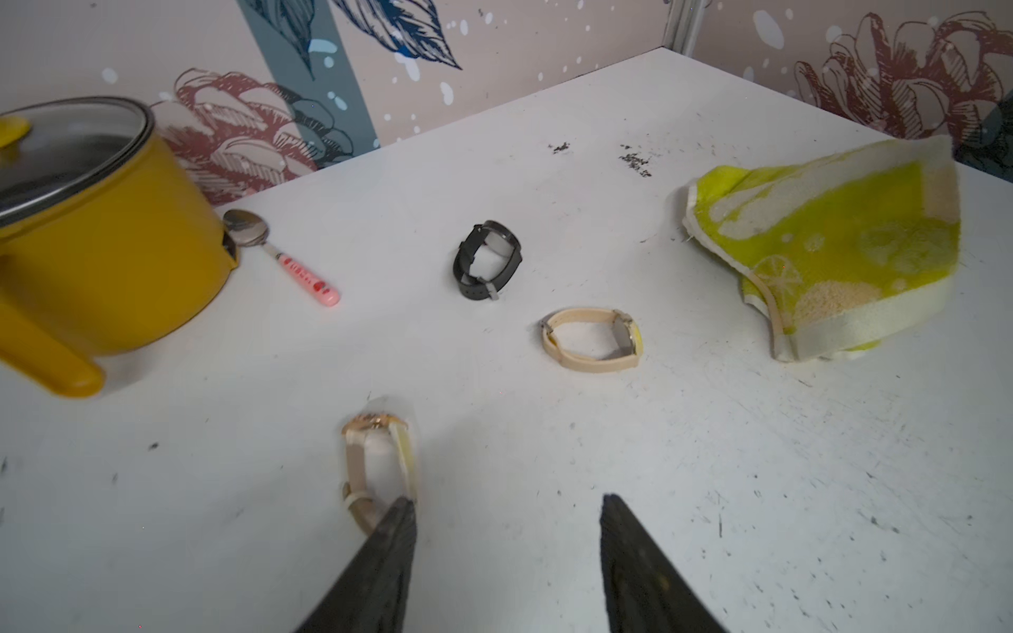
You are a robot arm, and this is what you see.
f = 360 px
The cream watch at (578,315) — how wide is it in reality?
2.7 inches.
Let me know the depth of the black watch at (483,291).
11.6 inches.
Now find how far the cream watch at (578,315) is from the yellow cloth at (839,231).
6.8 inches.
What's the distance to the yellow cloth at (839,231) from the camera position?
8.9 inches.
